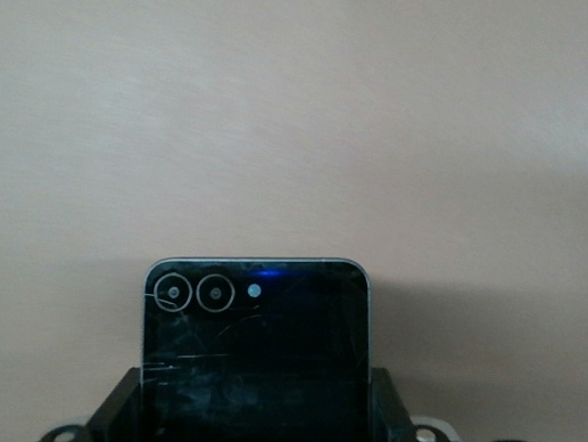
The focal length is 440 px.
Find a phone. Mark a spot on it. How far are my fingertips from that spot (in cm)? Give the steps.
Where the fingertips would meet: at (257, 384), depth ≈ 16.4 cm
Phone: at (255, 371), depth ≈ 13.5 cm
Forward = object depth - fingertip depth = 13.5 - 16.4 = -2.9 cm
Right of the fingertips ≈ 0.1 cm
Down from the fingertips ≈ -1.5 cm
Total distance = sqrt(forward^2 + right^2 + down^2) = sqrt((-2.9)^2 + 0.1^2 + (-1.5)^2) = 3.3 cm
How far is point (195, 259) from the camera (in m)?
0.138
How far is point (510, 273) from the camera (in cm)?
21.7
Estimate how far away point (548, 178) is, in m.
0.217
